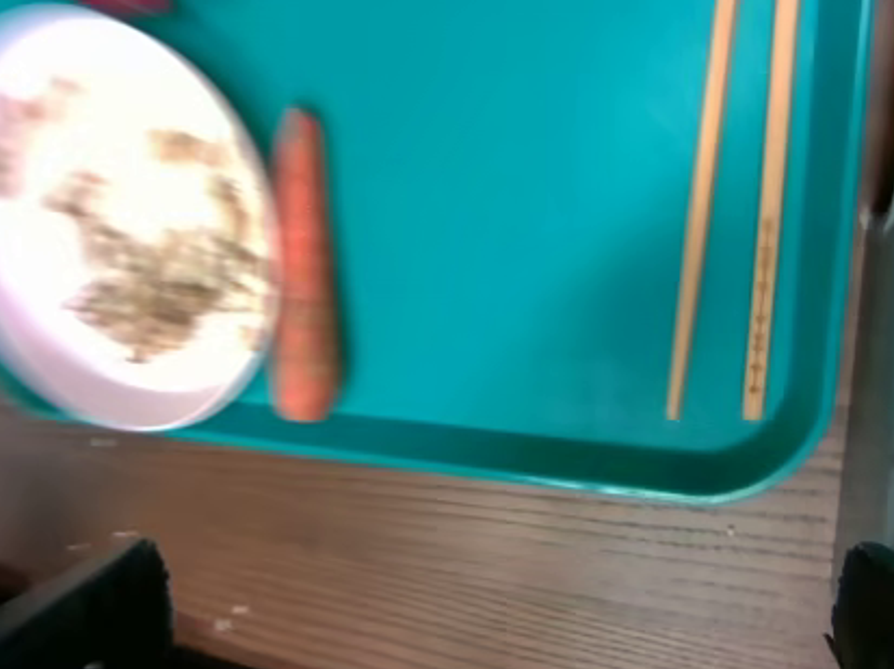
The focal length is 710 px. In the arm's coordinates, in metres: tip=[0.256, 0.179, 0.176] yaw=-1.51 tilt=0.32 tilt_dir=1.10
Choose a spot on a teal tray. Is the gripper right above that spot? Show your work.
Teal tray: pixel (494, 57)
Spot straight below the gripper: (639, 291)
Gap right in the image ≈ -0.058 m
Gap up in the image ≈ 0.085 m
Image right, in the arm's axes = (cos(yaw), sin(yaw)) = (cos(-1.51), sin(-1.51)) = (0.061, -0.998)
Image up, in the arm's axes = (-sin(yaw), cos(yaw)) = (0.998, 0.061)
Move = gap right * image right + gap up * image up = -0.058 * (0.061, -0.998) + 0.085 * (0.998, 0.061) = (0.081, 0.063) m
Target = tip + move = (0.256, 0.179) + (0.081, 0.063) = (0.337, 0.242) m
Length of the move = sqrt(0.081^2 + 0.063^2) = 0.103 m
Lined up (within 0.02 m)? 0.103 >= 0.02, so no
